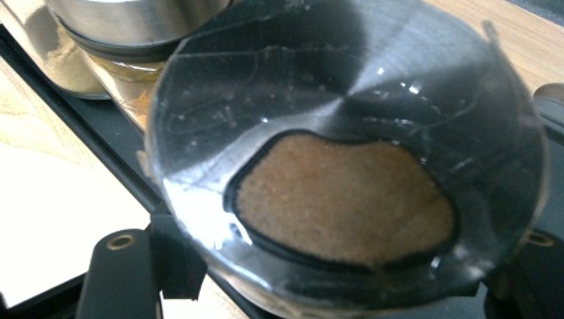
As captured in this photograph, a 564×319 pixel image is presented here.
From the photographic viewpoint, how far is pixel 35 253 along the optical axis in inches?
6.28

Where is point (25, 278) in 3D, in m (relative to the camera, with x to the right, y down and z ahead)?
(-0.137, 0.064, 0.154)

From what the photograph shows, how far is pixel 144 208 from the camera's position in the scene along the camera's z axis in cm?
17.1

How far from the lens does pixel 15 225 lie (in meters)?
0.17

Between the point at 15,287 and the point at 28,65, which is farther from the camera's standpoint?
the point at 28,65

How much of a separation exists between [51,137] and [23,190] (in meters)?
0.04

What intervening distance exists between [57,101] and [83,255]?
11.3 centimetres

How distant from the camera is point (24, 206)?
0.17 metres

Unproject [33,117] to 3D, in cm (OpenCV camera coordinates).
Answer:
(-17.2, -2.9, 20.0)

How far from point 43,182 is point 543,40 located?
39.5 cm

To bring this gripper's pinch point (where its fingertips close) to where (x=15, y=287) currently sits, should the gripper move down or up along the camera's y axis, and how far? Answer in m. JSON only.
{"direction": "down", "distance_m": 0.061}

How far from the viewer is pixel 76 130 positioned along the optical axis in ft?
0.63

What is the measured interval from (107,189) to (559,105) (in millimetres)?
321

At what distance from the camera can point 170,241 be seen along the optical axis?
0.08m

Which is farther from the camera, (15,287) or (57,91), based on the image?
(57,91)

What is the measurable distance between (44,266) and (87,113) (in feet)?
0.33

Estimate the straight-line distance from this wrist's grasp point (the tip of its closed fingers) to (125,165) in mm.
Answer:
129

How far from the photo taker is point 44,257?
159mm

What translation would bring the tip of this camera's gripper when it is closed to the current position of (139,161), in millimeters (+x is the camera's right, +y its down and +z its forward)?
(-100, -5, 71)

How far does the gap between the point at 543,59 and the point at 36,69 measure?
396 millimetres

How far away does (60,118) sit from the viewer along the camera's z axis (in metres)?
0.20

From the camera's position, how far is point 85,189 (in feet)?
0.58

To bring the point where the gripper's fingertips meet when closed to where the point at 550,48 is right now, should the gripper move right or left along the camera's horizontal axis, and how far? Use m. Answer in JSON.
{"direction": "right", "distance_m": 0.216}

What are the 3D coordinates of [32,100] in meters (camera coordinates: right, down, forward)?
(-0.178, -0.042, 0.205)
